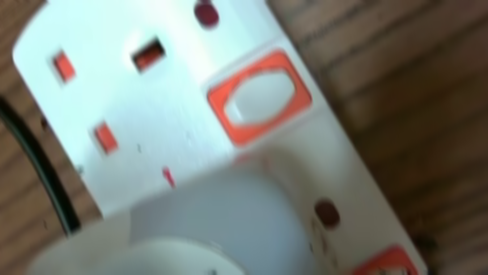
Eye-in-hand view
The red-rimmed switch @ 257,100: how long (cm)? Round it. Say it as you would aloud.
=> two centimetres
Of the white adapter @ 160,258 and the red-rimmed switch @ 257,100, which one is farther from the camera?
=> the red-rimmed switch
